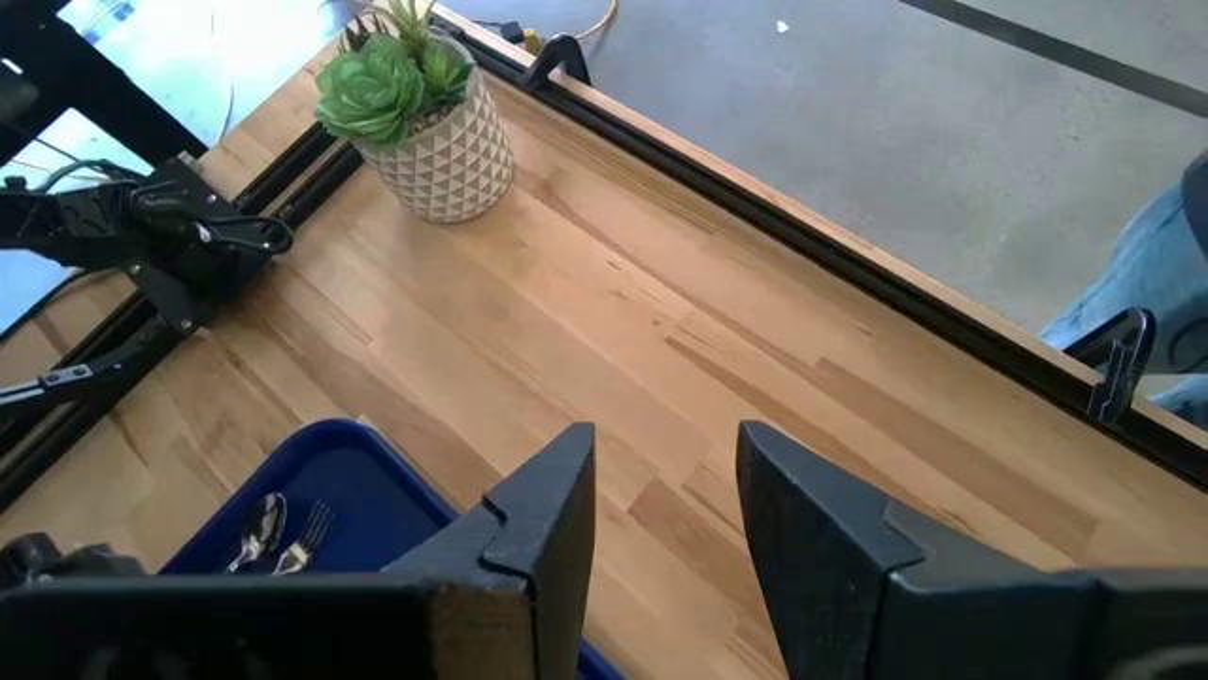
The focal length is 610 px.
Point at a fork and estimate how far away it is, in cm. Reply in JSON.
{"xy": [299, 554], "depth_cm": 52.3}
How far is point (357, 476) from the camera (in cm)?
54.5
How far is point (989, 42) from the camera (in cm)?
164.2
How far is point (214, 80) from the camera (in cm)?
214.5
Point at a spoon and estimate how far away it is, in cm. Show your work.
Location: (267, 518)
Endpoints: (250, 562), (277, 494)
Size in pixels = sqrt((277 - 250)^2 + (562 - 494)^2) = 73 px
Physical size ≈ 6.1 cm
Depth = focal length * physical size / size in pixels = 610 * 6.1 / 73 = 51.0 cm
